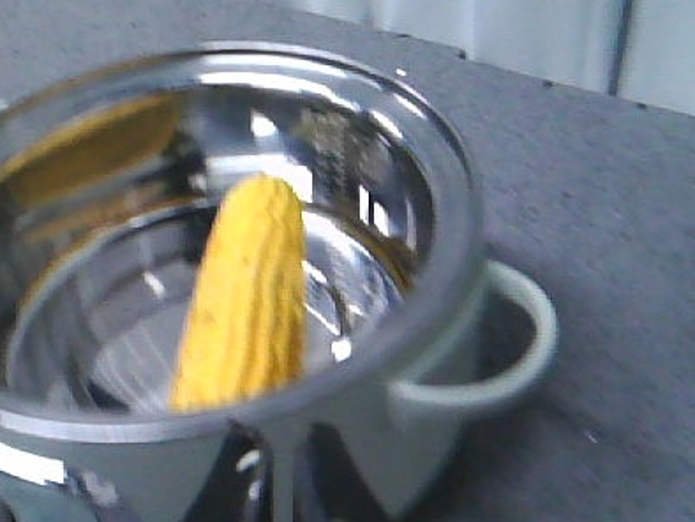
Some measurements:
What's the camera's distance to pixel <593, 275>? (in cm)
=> 48.7cm
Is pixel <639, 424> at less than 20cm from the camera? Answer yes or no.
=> no
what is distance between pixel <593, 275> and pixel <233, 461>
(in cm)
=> 41.3cm
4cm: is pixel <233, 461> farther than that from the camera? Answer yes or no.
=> yes
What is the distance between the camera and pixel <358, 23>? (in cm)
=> 70.2cm
